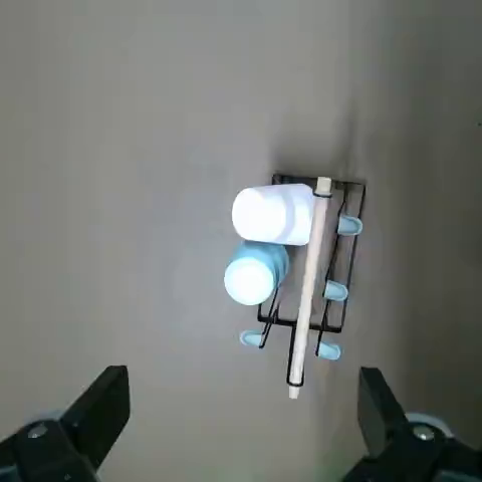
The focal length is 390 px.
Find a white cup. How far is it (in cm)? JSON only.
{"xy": [272, 214], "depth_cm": 42.4}
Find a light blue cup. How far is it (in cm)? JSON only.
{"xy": [255, 273], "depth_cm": 42.8}
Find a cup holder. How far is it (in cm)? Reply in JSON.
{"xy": [306, 280], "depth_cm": 41.6}
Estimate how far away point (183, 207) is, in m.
0.585
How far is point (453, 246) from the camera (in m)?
0.561
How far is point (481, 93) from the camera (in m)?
0.515
